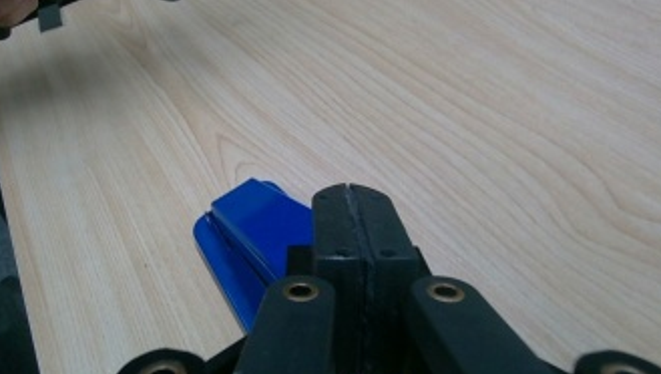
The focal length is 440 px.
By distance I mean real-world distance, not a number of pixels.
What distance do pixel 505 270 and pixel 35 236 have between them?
239 mm

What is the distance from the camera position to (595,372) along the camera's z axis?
5.7cm

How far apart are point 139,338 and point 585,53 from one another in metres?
0.293

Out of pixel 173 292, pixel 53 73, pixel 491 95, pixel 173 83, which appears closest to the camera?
pixel 173 292

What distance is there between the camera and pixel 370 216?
0.316 feet

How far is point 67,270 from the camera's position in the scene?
21.1 cm

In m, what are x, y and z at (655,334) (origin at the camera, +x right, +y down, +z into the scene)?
(0.120, 0.054, 0.165)

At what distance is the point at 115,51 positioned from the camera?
13.55 inches

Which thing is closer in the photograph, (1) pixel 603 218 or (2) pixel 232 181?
(1) pixel 603 218

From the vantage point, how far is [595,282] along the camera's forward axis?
180 millimetres

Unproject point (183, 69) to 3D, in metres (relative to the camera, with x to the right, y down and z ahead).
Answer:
(-0.108, -0.086, 0.315)

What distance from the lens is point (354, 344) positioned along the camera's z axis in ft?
0.264

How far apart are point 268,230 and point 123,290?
7.8 centimetres

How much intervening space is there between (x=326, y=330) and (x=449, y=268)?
0.139 m

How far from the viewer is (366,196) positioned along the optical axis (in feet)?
0.370

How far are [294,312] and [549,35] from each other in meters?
0.290

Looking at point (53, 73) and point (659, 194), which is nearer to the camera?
point (659, 194)

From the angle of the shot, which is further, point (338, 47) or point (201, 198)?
point (338, 47)

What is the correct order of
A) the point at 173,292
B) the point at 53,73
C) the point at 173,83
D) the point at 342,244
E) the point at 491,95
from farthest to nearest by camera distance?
the point at 53,73 > the point at 173,83 > the point at 491,95 > the point at 173,292 > the point at 342,244

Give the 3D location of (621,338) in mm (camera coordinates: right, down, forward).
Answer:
(108, 56, 165)

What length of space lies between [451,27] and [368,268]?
0.271 m

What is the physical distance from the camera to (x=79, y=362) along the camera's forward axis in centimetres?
18.0

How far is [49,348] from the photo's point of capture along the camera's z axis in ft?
0.609
